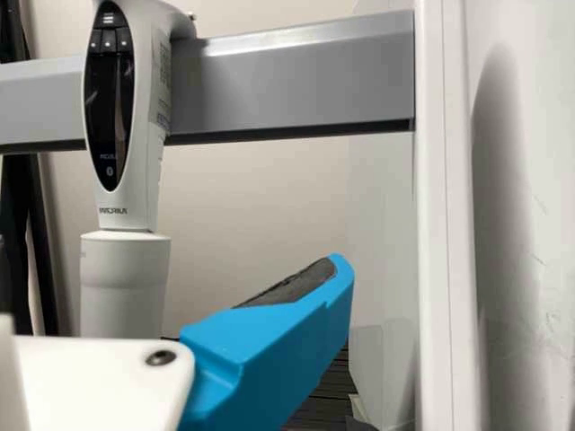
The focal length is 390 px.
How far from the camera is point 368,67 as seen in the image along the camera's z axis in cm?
17.2

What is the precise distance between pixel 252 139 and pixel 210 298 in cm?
80.1

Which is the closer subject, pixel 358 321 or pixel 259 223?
pixel 358 321

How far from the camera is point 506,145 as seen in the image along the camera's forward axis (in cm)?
17.7

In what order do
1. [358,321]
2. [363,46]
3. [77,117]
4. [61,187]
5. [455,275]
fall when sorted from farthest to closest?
[61,187] → [358,321] → [77,117] → [363,46] → [455,275]

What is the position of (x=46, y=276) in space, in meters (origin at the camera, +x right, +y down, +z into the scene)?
(-0.624, 0.156, 1.029)

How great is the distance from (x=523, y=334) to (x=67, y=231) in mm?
1085

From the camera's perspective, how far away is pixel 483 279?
0.644 feet

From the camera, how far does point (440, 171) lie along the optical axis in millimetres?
154

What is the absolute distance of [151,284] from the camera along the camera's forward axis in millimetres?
169

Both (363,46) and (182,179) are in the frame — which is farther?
(182,179)

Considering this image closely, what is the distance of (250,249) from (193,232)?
0.476 ft

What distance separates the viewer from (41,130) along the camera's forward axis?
8.50 inches

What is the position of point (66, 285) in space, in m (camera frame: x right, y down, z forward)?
(-0.585, 0.184, 1.054)

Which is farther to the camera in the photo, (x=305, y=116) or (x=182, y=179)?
(x=182, y=179)

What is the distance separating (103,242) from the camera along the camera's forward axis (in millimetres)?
161

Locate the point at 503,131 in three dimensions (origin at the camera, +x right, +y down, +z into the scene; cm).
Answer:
(9.7, -3.8, 17.9)

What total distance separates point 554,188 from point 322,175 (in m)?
0.68

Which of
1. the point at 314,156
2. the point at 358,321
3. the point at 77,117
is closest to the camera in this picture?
the point at 77,117

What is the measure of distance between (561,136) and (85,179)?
3.374 ft

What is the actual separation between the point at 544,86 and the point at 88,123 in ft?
0.60

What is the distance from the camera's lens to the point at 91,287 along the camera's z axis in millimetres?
163

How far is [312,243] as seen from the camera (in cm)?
85.5
